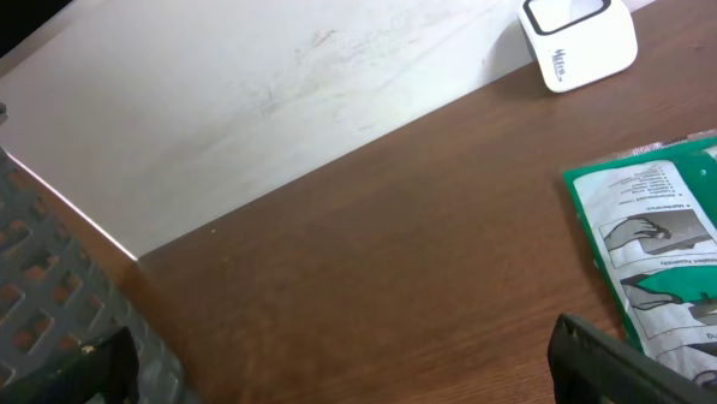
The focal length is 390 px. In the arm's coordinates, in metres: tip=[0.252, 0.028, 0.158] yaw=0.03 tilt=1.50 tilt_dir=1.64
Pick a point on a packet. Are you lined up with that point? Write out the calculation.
Packet: pixel (657, 231)
Where the gripper would land if it went straight down: below the picture
Error right in the picture ≈ 0.148 m
Error up in the picture ≈ 0.133 m
Picture right, in the arm's axes = (cos(yaw), sin(yaw)) = (cos(0.03), sin(0.03)) = (1.000, 0.030)
Picture up, in the arm's axes = (-sin(yaw), cos(yaw)) = (-0.030, 1.000)
Move = error right * picture right + error up * picture up = 0.148 * (1.000, 0.030) + 0.133 * (-0.030, 1.000) = (0.144, 0.137) m
Goal = tip + move = (0.252, 0.028) + (0.144, 0.137) = (0.396, 0.165) m
Distance to move = sqrt(0.144^2 + 0.137^2) = 0.199 m
Lined up (within 0.02 m)? 0.199 >= 0.02, so no
